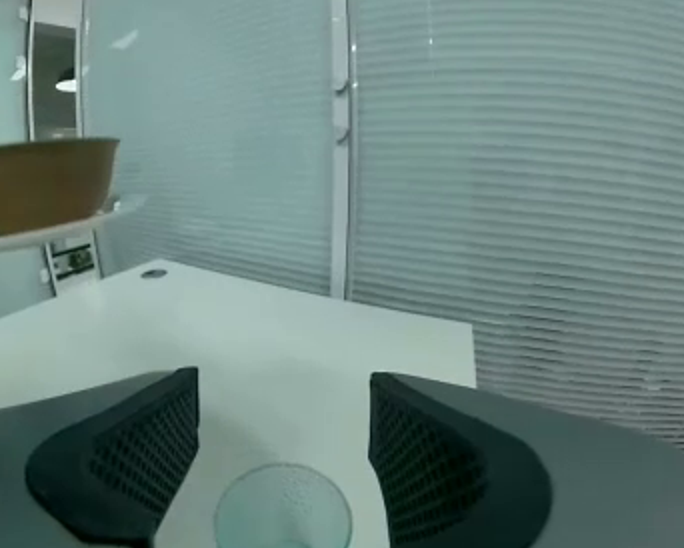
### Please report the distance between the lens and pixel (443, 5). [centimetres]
Maybe 43.6 cm.

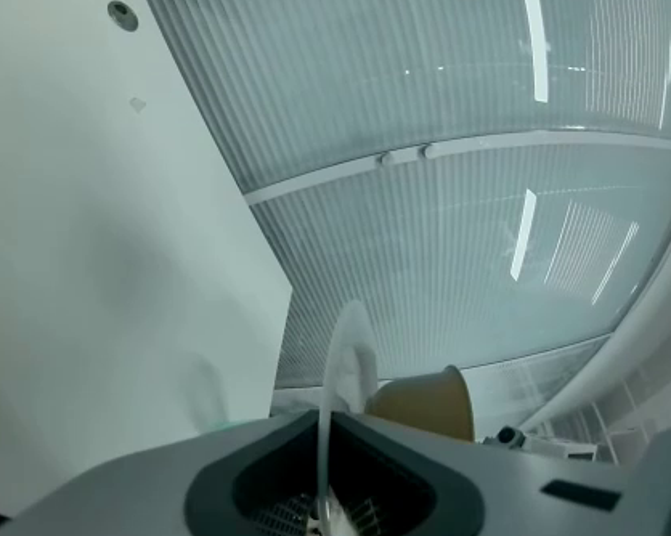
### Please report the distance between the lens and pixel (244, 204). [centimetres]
Maybe 53.1 cm.

